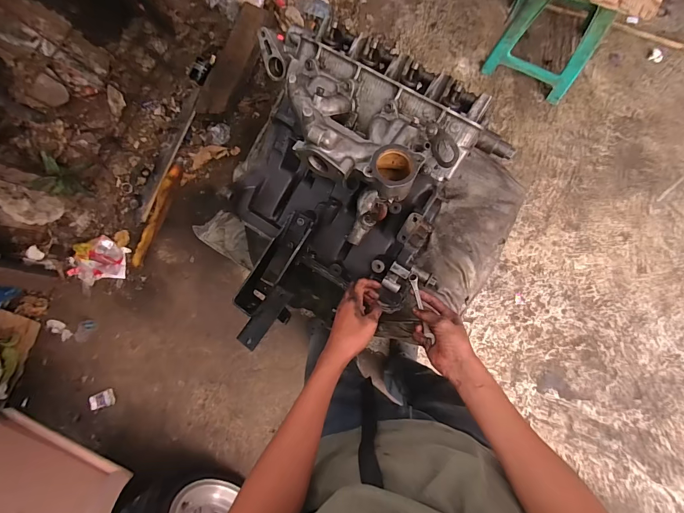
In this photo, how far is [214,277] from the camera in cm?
129.6

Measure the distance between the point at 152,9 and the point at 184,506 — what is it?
1581mm

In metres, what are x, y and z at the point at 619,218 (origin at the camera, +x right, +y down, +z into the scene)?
(1.004, -0.140, 1.257)

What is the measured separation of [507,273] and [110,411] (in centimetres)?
159.6

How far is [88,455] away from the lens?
100.4 cm

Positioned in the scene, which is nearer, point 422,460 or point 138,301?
point 422,460

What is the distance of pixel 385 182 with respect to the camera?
44.6 centimetres

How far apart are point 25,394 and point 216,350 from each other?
793mm

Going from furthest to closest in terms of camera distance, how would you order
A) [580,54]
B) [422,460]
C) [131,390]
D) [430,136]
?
1. [131,390]
2. [580,54]
3. [430,136]
4. [422,460]

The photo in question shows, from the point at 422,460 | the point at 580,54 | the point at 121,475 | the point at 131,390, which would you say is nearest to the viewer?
the point at 422,460

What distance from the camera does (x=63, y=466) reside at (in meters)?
0.94

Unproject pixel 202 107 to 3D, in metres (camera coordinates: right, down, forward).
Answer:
(-0.527, -0.564, 1.291)

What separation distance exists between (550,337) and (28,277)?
1.99 meters

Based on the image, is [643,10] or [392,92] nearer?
[392,92]

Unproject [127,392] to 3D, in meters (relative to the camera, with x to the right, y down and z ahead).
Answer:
(-0.828, 0.523, 1.314)

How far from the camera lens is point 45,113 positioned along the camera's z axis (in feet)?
3.61

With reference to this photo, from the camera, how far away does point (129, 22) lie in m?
1.11

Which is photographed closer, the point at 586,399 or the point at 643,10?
the point at 643,10

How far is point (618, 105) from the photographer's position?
4.251 ft

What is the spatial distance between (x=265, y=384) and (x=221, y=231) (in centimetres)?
73.3

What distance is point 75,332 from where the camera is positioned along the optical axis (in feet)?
4.40

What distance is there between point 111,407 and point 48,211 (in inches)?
30.55

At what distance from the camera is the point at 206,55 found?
4.331ft
